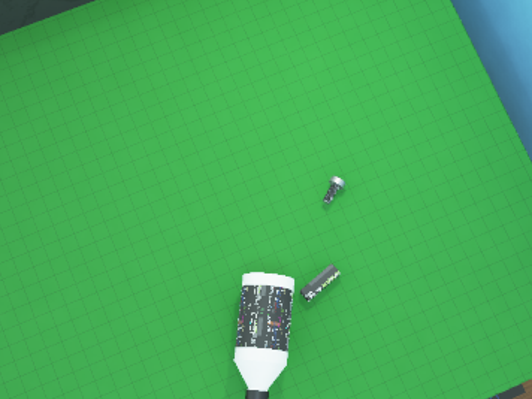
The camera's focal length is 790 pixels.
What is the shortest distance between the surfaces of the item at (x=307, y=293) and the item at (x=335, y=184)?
8 centimeters

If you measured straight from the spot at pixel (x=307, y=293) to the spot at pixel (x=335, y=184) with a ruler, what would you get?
16 centimeters

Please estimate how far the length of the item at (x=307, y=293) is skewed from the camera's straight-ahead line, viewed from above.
54°

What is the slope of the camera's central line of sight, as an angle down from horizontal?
74°

